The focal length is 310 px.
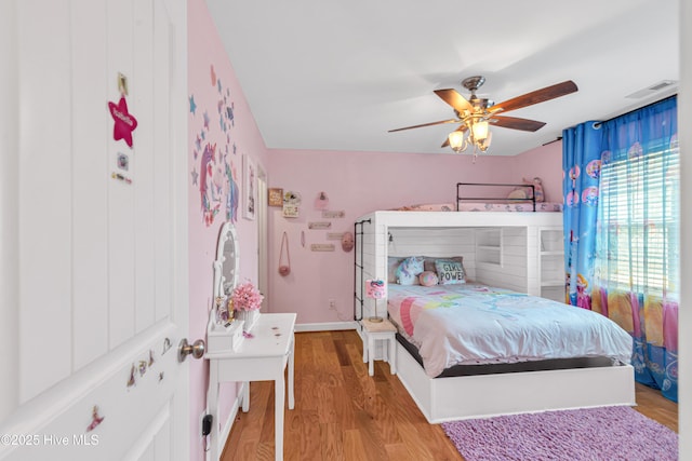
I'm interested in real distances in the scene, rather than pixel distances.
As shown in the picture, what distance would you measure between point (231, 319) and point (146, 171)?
1297 mm

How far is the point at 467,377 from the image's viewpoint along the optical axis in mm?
2107

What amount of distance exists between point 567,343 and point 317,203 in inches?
117

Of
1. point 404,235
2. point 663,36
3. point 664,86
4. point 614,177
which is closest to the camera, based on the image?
point 663,36

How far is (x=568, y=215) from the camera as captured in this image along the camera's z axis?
3.31 meters

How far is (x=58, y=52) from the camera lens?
17.5 inches

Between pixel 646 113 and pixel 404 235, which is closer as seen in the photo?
pixel 646 113

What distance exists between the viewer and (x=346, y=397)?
2.38 meters

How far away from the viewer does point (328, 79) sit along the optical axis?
2240mm

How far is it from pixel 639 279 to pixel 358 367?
8.53 ft

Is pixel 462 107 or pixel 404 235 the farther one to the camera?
pixel 404 235

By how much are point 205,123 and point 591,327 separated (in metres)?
2.83

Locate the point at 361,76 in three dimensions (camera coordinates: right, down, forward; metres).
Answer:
(0.11, -1.11, 2.20)

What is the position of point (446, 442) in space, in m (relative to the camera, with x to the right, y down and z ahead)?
(0.61, 1.29, 1.87)

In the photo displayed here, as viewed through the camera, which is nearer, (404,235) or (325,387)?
(325,387)

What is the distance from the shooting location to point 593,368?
2234 mm

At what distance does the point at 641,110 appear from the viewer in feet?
8.85

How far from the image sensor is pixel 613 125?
295 centimetres

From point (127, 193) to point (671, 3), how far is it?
7.94ft

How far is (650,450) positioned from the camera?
70.3 inches

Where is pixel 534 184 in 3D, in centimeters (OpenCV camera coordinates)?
(244, -60, 397)

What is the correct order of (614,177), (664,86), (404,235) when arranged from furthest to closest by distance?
(404,235) > (614,177) > (664,86)

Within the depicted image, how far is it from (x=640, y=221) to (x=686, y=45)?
3029 millimetres
